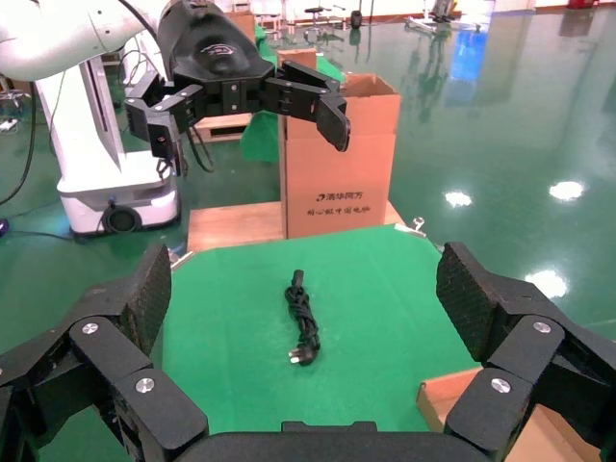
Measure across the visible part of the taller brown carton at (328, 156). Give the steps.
Actual size ≈ 37.4 cm
Opposite edges: (284, 156), (393, 156)
Apparent size = 393 - 284 = 109 px
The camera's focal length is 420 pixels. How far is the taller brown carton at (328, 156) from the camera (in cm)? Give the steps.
Depth = focal length · actual size / apparent size = 420 · 37.4 / 109 = 144.1 cm
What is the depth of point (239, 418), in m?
0.61
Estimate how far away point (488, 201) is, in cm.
210.0
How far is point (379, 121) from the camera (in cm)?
136.4
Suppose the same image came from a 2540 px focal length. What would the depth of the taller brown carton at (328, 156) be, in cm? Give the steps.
Depth = focal length · actual size / apparent size = 2540 · 37.4 / 109 = 871.5 cm
